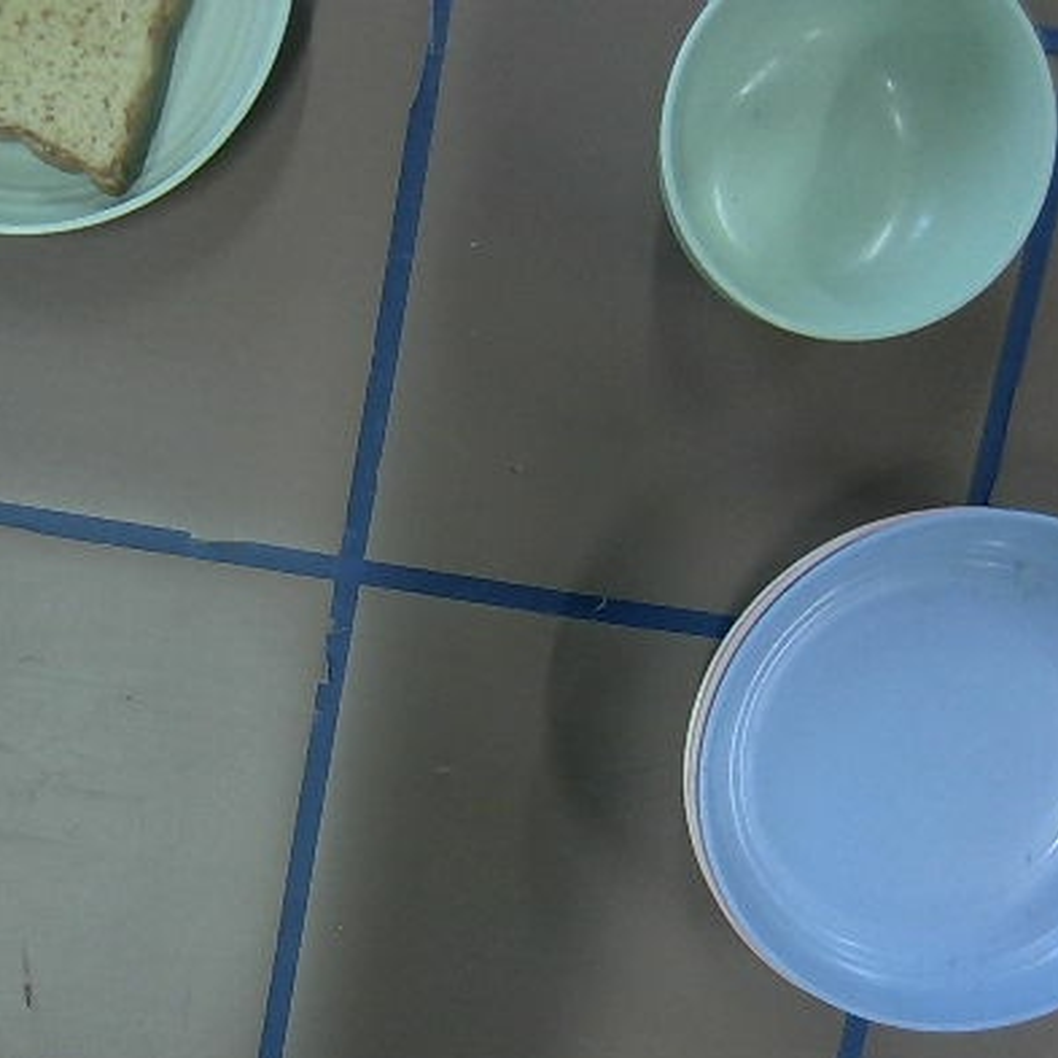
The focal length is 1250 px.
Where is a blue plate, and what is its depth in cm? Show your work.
Location: (943, 787)
Edges: (944, 510), (944, 1029)
Size in the image = 1029 − 510 = 519 px
Actual size ≈ 20.5 cm
Distance = focal length × actual size ÷ size in the image = 1250 × 20.5 ÷ 519 = 49.4 cm
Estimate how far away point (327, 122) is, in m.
0.472
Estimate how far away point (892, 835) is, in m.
0.507
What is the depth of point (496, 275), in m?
0.481
